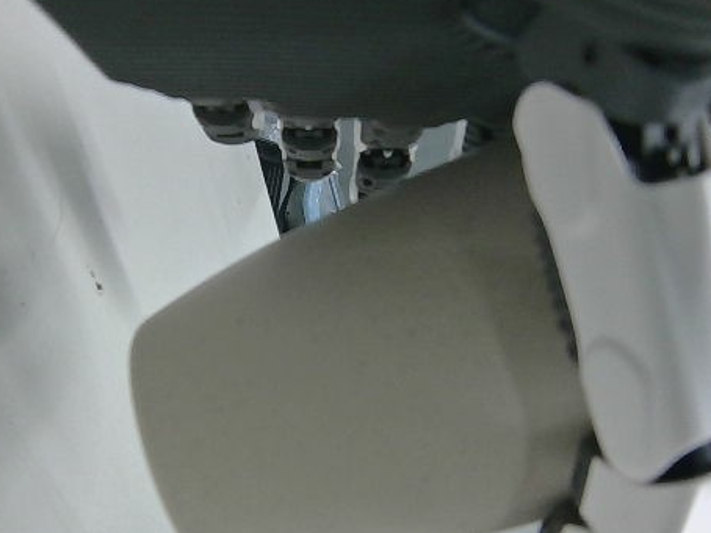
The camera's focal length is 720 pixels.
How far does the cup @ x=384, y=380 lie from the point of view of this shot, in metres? approximately 0.111 m
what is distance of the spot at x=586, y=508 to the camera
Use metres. approximately 0.097 m
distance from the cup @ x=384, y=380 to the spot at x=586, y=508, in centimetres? approximately 3.3 cm
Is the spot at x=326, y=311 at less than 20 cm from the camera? yep
